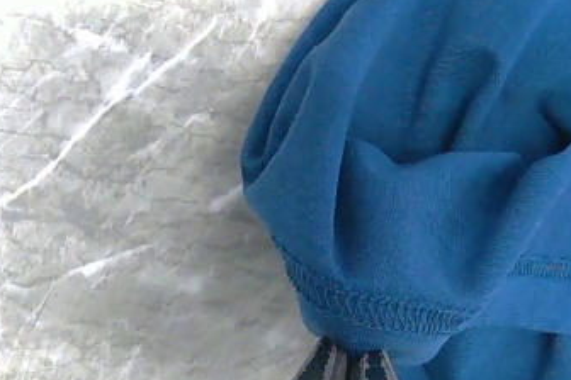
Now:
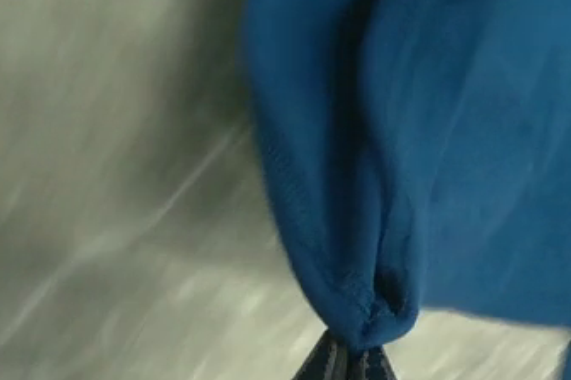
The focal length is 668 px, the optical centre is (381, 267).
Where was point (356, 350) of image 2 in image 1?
on the gripper
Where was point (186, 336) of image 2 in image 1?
[99, 330]
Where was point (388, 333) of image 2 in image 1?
on the gripper
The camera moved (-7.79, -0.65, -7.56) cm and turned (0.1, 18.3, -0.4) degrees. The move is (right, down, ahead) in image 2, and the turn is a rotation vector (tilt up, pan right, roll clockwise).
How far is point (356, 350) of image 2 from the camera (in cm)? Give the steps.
Same point in image 1: it moves with the camera, so can't triangulate
Depth ≈ 12.9 cm
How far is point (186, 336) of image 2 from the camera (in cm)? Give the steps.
Same point in image 1: (99, 330)
Lens distortion: small
With the camera's turn undone = (99, 330) rotated by (-0.1, -18.3, 0.4) degrees = (-204, 342)
Shift in x = -204 − 186 = -390 px
Pixels from centre = -204 − 381 = -585 px
Depth = (focal length × move right − pixels from centre × move ahead) / shift = (668 × (-7.79) − (-585) × (-7.56)) / (-390) = (-5203.72 − 4422.6) / (-390) = -9626.32 / (-390) = 24.7 cm
